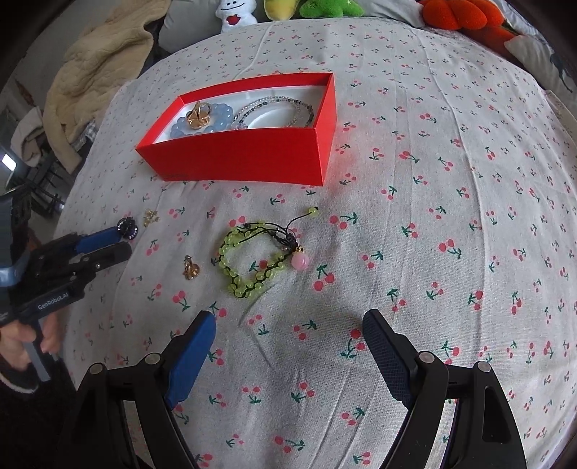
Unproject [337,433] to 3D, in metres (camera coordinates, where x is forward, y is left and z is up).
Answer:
(0.094, -0.027, -0.102)

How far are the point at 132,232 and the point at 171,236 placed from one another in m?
0.058

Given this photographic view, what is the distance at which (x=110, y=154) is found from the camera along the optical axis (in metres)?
0.284

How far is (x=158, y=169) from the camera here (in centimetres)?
19.0

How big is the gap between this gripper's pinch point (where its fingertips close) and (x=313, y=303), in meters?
0.015

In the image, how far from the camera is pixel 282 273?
14.6 centimetres

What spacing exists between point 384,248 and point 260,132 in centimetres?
10.9

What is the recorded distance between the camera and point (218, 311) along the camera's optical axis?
0.465 feet

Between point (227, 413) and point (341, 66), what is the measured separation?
39.7 centimetres

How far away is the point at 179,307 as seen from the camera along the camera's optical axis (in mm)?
150

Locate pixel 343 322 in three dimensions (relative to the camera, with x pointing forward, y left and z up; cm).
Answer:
(12.3, -3.1, -4.0)

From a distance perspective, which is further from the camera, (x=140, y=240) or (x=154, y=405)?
(x=140, y=240)

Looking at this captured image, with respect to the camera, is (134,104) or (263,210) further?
(134,104)

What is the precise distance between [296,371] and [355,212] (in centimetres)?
10.9

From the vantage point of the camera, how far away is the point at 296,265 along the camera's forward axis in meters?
0.145

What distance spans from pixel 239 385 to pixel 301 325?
0.178ft

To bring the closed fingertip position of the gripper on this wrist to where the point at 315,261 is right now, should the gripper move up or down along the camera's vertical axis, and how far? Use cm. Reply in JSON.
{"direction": "up", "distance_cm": 3.2}

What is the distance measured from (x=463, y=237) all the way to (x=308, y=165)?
0.409 ft

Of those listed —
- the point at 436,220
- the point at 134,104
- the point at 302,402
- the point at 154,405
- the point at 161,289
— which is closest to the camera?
the point at 154,405

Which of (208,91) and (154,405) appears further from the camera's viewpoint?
(208,91)

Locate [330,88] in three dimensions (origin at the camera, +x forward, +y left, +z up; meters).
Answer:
(0.142, -0.033, 0.134)

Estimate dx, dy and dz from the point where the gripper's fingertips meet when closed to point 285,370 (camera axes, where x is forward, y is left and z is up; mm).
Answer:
(-13, 3, -31)

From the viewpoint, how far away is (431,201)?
13.9 centimetres

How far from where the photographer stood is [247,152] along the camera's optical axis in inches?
5.81

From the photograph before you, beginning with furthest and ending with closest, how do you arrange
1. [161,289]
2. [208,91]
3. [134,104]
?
1. [134,104]
2. [208,91]
3. [161,289]

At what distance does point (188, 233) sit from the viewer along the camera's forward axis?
17.7cm

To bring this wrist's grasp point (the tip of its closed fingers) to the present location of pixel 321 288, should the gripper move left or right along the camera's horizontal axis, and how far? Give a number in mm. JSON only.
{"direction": "right", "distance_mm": 19}
